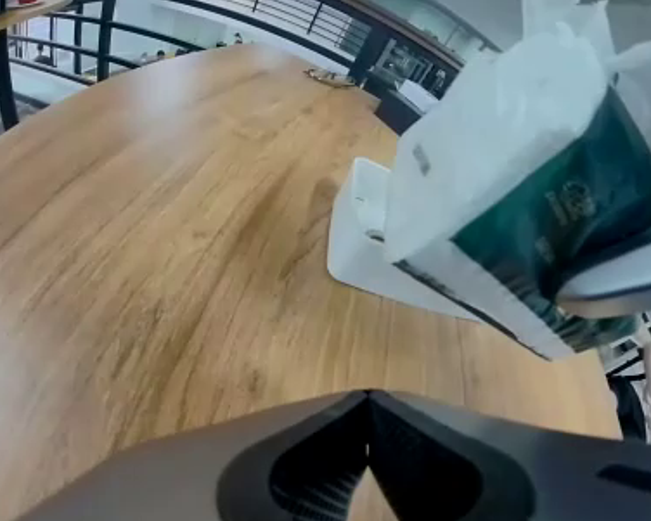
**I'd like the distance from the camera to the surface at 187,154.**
Roughly 25.0 centimeters.

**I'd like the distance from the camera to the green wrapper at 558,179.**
Roughly 6.2 centimeters.

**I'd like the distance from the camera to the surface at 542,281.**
Roughly 9.1 centimeters.

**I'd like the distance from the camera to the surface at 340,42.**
Roughly 423.1 centimeters.

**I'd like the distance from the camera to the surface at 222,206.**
Roughly 22.8 centimeters.

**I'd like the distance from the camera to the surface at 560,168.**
Roughly 5.9 centimeters.

